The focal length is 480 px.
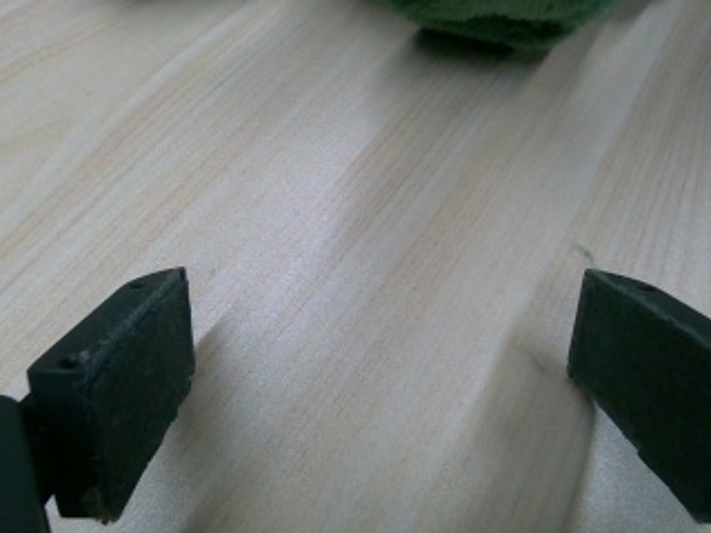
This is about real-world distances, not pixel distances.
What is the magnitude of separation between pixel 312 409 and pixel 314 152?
68mm

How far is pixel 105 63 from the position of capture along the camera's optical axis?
0.476 feet

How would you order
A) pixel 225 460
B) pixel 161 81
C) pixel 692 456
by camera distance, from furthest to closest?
pixel 161 81 > pixel 225 460 > pixel 692 456

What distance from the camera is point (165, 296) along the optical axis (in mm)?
78

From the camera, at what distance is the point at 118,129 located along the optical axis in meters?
0.133

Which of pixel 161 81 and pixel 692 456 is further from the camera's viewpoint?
pixel 161 81

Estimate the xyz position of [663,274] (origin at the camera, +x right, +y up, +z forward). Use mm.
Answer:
(73, -2, 117)

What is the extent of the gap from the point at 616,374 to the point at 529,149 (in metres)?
0.074

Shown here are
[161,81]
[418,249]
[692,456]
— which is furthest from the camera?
[161,81]

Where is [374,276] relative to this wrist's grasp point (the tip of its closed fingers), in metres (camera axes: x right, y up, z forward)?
(-0.002, 0.005, 0.000)

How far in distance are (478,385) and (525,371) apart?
0.011 m

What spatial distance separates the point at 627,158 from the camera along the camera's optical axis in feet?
0.437

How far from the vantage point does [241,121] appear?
135 mm

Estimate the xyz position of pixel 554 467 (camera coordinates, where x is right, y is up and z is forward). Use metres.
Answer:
(0.039, -0.040, 0.096)

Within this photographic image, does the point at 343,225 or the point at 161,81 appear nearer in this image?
the point at 343,225

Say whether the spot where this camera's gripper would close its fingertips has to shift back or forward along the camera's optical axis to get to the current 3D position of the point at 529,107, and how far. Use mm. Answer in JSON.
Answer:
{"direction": "forward", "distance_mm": 27}

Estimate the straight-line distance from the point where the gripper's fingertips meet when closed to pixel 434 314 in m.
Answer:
0.013

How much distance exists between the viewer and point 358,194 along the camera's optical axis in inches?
4.91

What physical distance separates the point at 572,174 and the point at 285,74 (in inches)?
3.42

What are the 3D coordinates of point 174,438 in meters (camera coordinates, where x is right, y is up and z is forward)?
(-0.036, -0.035, 0.095)

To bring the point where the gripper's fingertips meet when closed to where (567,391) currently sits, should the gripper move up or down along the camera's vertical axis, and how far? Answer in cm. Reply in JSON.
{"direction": "down", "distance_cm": 1.9}

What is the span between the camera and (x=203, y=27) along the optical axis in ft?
0.505

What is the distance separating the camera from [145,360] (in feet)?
0.229

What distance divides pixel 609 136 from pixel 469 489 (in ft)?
0.339

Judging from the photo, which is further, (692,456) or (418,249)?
(418,249)

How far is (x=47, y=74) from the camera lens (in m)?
0.142

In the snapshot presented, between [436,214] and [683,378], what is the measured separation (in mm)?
68
